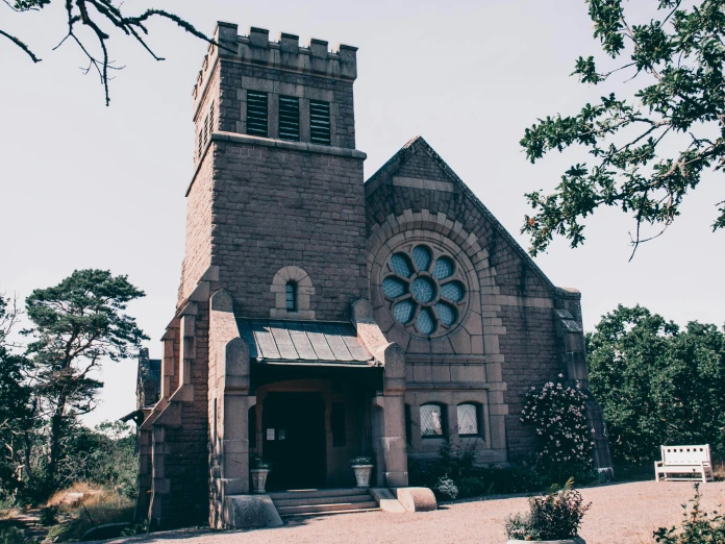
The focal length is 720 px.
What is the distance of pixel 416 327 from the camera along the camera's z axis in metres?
18.6

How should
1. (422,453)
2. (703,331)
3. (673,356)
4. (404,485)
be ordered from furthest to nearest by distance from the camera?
(703,331) > (673,356) > (422,453) > (404,485)

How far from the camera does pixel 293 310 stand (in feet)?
53.7

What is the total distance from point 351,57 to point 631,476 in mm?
13829

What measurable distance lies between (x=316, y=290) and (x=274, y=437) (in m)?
3.48

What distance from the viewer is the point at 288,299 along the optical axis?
54.0 ft

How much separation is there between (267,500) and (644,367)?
1750 cm

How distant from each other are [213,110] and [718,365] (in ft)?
61.9

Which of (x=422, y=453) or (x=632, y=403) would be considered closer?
(x=422, y=453)

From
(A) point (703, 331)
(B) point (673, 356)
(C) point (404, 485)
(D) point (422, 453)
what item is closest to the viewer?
(C) point (404, 485)

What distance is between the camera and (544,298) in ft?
66.8

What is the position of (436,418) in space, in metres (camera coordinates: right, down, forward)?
(1.89, 3.72, 18.26)

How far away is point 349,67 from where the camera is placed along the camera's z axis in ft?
60.9

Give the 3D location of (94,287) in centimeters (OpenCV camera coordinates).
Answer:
(-1335, 75, 3530)

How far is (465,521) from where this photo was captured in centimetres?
1204

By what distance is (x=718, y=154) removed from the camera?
9.59 meters

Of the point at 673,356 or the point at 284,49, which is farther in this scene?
the point at 673,356

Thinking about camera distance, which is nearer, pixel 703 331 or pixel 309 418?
pixel 309 418

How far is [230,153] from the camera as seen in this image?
16723mm

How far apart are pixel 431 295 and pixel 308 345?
507 cm

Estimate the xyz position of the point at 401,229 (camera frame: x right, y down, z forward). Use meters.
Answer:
(1.04, -1.13, 19.13)

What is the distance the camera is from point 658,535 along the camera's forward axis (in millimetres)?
8696

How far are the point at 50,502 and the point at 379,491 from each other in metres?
18.0
